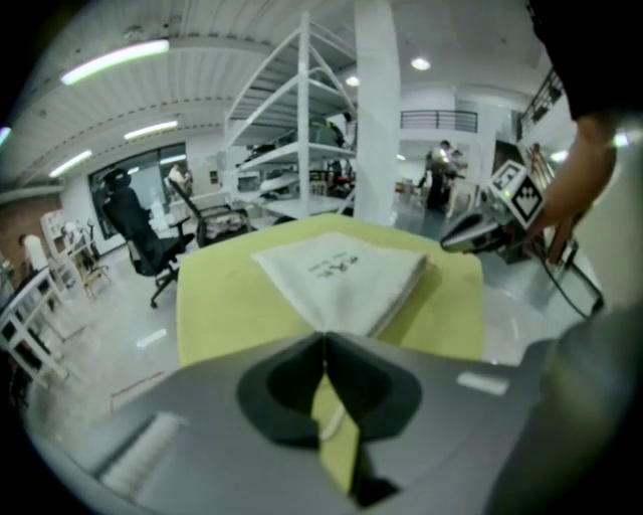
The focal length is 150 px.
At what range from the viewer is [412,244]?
1.295ft

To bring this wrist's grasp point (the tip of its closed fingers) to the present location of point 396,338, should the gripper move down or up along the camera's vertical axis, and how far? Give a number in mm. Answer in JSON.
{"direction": "down", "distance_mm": 48}

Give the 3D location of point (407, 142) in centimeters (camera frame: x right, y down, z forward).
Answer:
(344.3, -475.0, 480.2)

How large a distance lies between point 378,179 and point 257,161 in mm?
1021

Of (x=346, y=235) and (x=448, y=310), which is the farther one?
(x=346, y=235)

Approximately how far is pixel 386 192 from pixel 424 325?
1079 mm

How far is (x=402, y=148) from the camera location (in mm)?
5053

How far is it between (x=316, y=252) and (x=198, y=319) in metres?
0.262

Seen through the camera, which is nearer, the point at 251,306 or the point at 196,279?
the point at 251,306

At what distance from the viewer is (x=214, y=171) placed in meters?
3.693

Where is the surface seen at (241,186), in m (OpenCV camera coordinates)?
(-2.718, -2.399, 4.411)

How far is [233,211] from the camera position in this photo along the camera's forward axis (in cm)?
99.0

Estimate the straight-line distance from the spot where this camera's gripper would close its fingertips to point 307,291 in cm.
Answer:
13.0

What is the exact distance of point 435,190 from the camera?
2.734 m

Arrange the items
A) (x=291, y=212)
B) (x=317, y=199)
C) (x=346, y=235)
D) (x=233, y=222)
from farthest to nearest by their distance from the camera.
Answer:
(x=317, y=199), (x=233, y=222), (x=291, y=212), (x=346, y=235)

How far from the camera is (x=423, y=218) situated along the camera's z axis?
2.253 metres

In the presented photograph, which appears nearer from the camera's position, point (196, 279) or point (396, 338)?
point (396, 338)

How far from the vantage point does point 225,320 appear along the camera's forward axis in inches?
7.47

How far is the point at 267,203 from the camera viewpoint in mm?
1263

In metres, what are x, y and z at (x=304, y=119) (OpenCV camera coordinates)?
(-0.098, -0.749, 0.639)

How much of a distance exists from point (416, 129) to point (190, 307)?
7.675m

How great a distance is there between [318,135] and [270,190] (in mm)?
646

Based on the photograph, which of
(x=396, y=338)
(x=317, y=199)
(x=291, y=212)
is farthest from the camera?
(x=317, y=199)

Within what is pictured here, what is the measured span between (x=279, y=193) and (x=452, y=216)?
3168 mm

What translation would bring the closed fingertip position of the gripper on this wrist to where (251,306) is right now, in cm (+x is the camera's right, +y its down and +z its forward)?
(-11.9, 2.2, 10.7)

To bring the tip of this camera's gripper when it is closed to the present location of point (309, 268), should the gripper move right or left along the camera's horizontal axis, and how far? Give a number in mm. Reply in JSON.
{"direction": "left", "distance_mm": 34}

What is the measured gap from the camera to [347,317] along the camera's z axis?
0.189 meters
